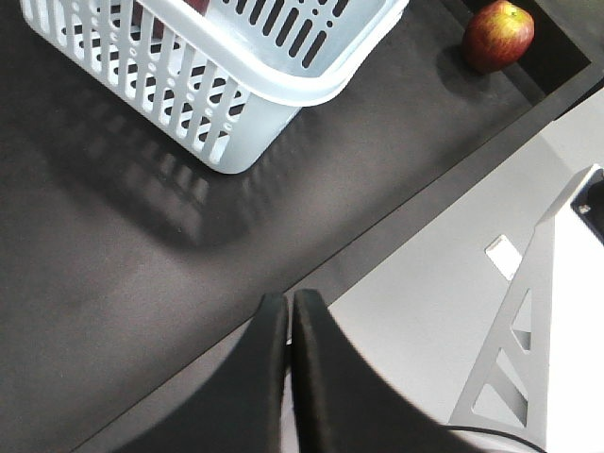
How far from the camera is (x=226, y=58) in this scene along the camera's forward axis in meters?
0.259

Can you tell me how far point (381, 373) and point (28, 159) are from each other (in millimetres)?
310

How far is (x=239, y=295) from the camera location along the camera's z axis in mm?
354

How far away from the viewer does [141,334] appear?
0.314m

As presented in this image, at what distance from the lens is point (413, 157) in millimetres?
498

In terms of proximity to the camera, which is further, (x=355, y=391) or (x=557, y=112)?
(x=557, y=112)

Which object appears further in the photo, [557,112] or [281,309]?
[557,112]

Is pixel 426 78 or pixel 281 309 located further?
pixel 426 78

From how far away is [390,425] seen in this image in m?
0.065

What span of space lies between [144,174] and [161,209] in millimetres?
32

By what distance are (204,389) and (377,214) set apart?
381 mm

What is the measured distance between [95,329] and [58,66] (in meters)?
0.217

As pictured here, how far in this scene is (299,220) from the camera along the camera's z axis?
40.6cm

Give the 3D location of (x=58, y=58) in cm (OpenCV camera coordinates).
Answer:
(-19.0, -12.1, 38.4)

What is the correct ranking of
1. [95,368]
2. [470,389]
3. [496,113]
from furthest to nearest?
[496,113] > [470,389] > [95,368]

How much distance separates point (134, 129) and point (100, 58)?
5.8 centimetres

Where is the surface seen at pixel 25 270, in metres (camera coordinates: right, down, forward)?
(-0.172, 0.041, 0.304)

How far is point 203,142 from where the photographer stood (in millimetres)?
383

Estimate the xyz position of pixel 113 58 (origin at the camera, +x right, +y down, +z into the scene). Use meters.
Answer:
(-0.133, -0.111, 0.352)

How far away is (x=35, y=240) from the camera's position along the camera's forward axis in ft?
1.033

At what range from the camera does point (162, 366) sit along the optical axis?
0.311 metres

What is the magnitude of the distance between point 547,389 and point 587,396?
3.6 cm

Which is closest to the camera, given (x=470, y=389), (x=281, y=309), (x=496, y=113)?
(x=281, y=309)
